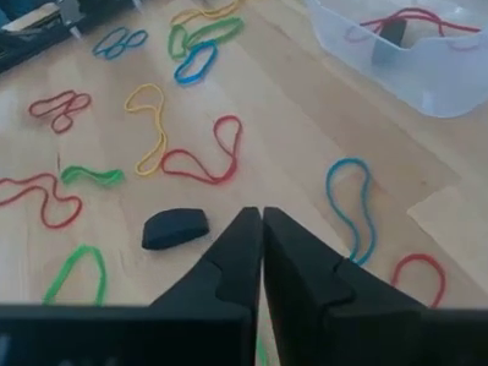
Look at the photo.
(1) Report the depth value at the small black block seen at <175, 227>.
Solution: That's 30.4 centimetres.
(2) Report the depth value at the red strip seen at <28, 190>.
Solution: That's 41.5 centimetres.
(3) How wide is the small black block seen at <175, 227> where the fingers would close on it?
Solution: Around 2.7 centimetres, I'd say.
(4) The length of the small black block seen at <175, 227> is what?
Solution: I'd say 5.1 centimetres.
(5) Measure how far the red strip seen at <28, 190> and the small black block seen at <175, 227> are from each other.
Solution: It's about 20.1 centimetres.
